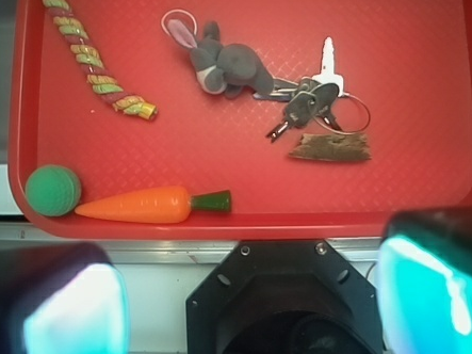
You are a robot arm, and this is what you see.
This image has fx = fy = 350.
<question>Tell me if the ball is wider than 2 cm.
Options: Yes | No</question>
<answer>Yes</answer>
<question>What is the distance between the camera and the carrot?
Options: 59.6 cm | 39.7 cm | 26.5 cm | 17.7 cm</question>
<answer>26.5 cm</answer>
